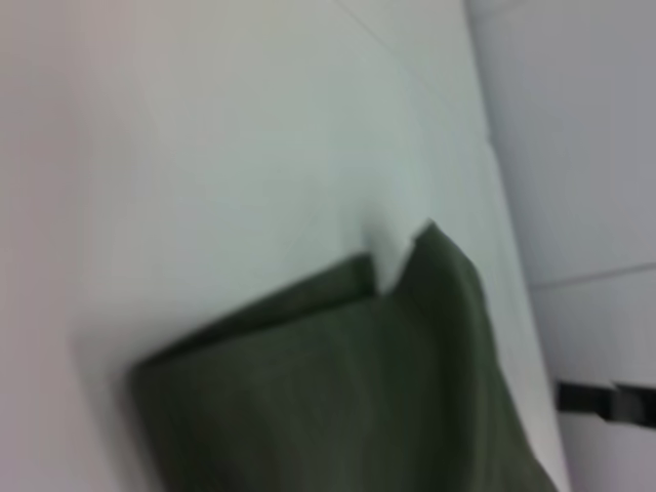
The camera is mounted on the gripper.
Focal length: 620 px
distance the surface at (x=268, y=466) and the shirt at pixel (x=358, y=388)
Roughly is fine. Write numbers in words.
Eight centimetres
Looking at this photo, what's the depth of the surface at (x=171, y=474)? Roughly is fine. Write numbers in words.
Twenty-two centimetres
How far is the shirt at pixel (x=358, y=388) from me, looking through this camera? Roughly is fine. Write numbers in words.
Thirty centimetres
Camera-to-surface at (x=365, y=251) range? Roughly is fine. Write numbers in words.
Forty-one centimetres
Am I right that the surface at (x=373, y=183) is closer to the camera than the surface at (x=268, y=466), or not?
Nope
